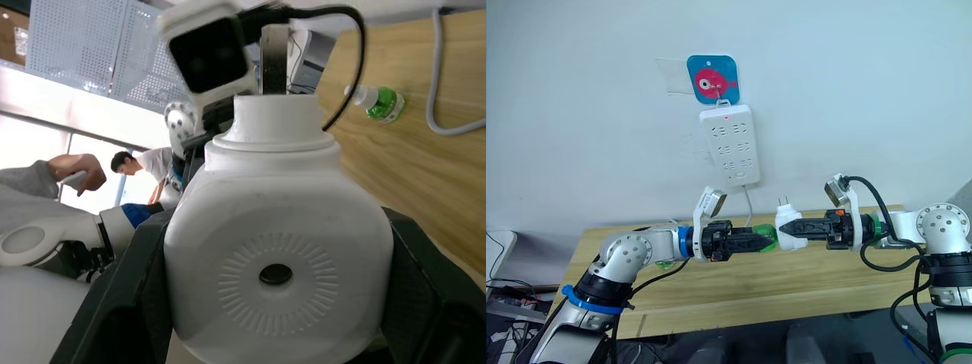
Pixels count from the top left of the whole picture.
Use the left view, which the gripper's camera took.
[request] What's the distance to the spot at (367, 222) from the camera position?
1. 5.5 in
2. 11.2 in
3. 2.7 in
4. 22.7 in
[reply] 3
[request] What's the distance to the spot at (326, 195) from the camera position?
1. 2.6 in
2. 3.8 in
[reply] 1
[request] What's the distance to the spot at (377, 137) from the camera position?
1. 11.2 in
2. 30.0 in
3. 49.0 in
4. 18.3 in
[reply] 4
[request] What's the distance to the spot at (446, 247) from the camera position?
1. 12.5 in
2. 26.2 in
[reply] 1
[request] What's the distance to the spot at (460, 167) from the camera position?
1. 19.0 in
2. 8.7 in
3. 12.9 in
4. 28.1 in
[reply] 3
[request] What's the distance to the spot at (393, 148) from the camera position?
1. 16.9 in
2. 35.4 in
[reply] 1
